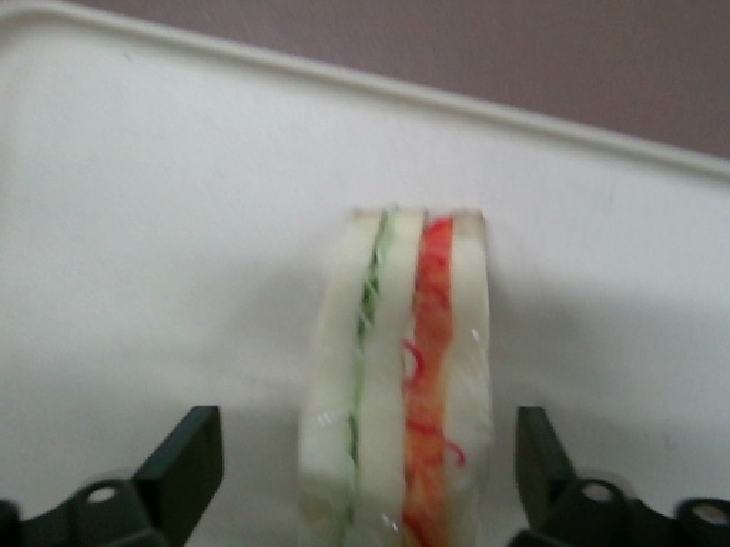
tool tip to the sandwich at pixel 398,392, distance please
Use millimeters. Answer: Roughly 21 millimeters.
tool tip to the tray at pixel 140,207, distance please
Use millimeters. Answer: Roughly 112 millimeters.
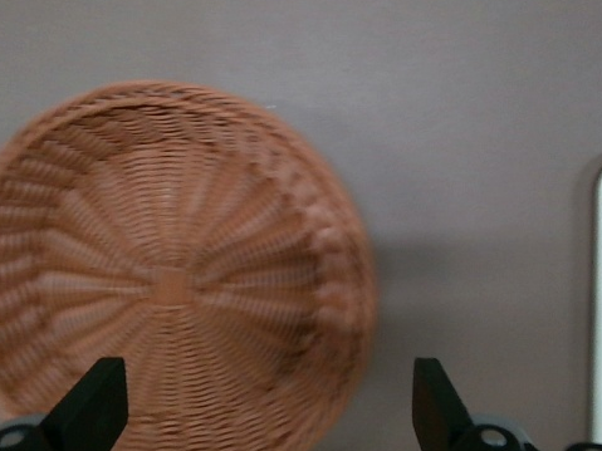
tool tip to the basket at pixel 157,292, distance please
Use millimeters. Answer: Roughly 230 millimeters.
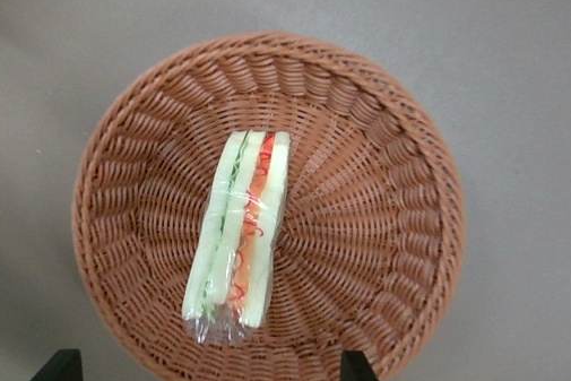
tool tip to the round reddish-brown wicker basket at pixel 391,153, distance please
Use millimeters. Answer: Roughly 225 millimeters.
